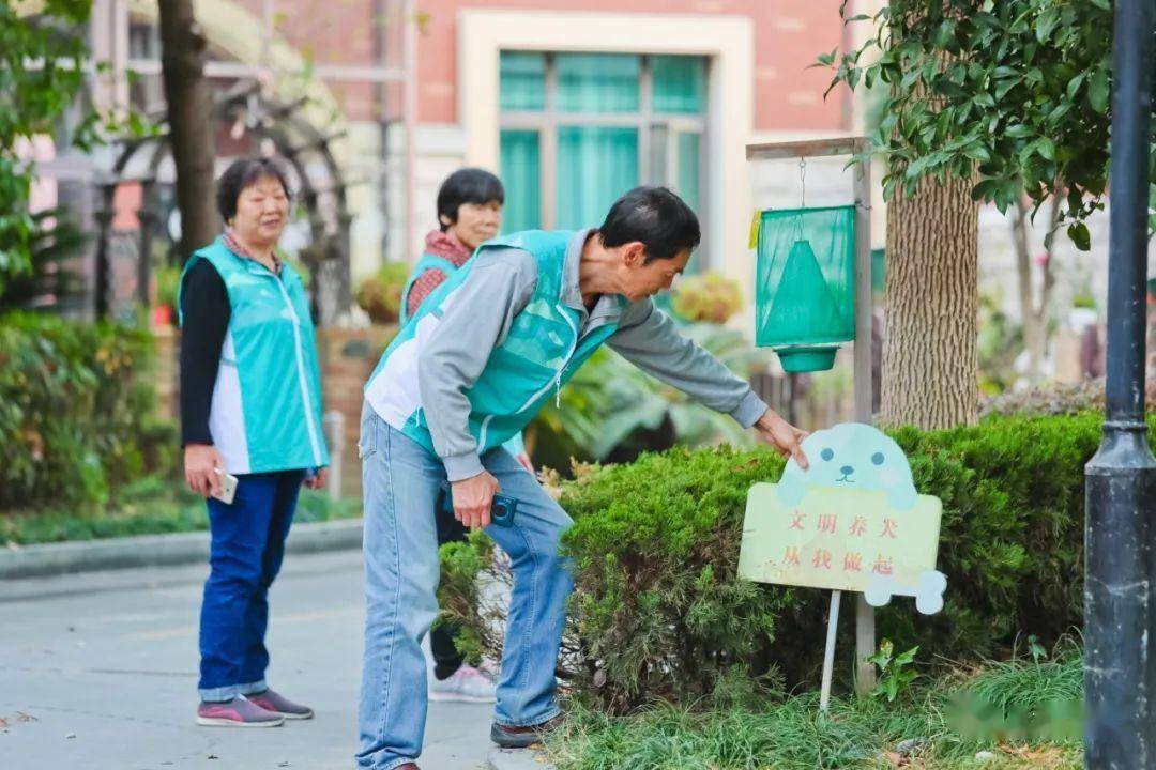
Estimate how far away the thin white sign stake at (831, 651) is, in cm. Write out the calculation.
Edges: (836, 590), (823, 712)
Real size ≈ 35.6 cm
Size in the image = √((836 - 823)² + (712 - 590)²) = 123 px
Focal length ≈ 3300 px
Depth = focal length · real size / size in the image = 3300 · 35.6 / 123 = 955.1 cm
